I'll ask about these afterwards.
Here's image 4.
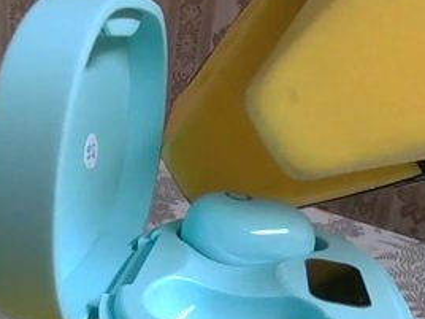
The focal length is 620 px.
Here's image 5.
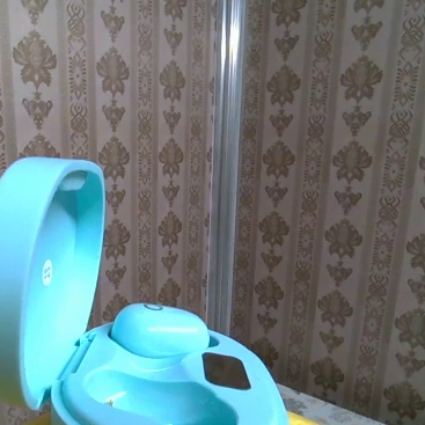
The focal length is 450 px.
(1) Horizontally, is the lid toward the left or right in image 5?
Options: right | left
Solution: left
